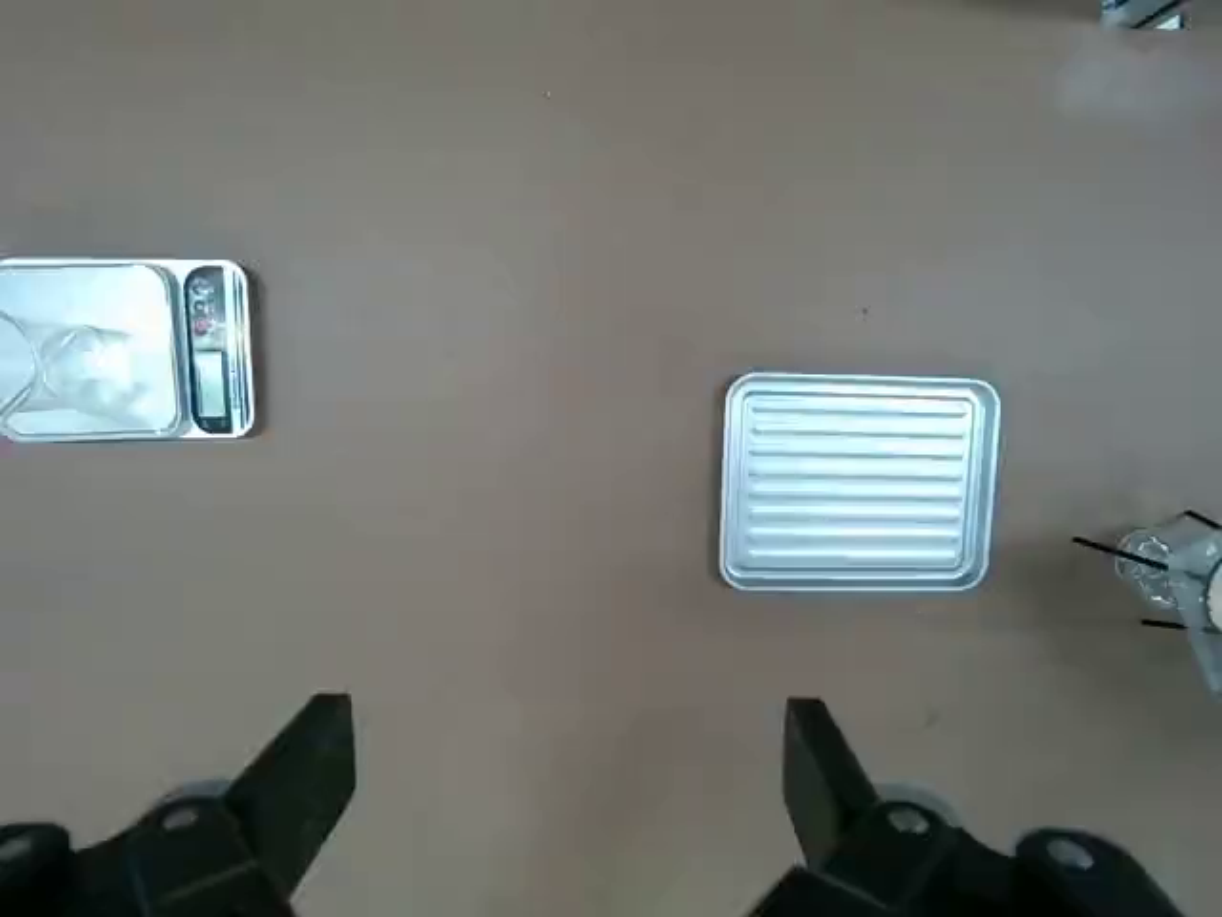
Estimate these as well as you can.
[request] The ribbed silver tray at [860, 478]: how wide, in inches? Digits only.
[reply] 10.2
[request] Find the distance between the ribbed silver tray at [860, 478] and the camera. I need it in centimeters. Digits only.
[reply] 68.6
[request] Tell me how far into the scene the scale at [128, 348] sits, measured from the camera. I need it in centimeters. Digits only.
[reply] 61.1
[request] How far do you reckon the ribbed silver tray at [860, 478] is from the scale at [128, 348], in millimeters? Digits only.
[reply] 645
